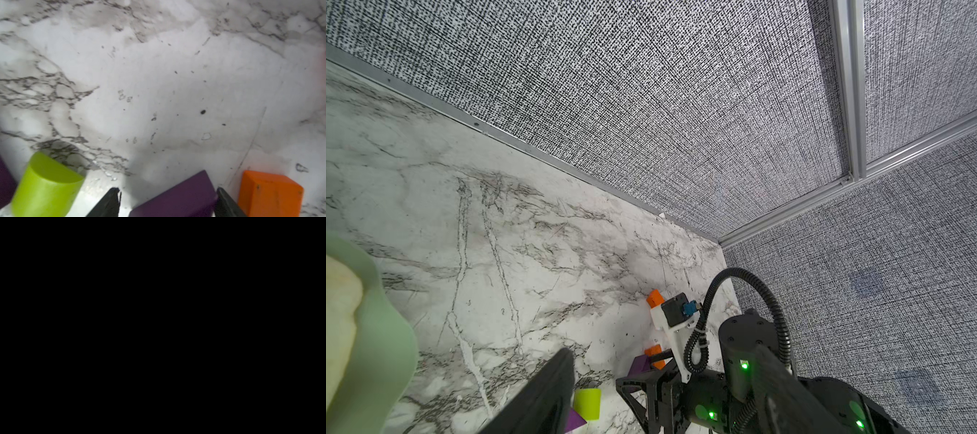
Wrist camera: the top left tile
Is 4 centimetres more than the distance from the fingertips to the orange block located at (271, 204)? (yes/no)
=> No
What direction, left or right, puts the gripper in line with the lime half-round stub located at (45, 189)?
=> Left
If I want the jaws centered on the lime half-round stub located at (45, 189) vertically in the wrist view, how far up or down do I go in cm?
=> Up by 1.1 centimetres
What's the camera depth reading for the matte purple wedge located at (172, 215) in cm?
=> 8.3 centimetres
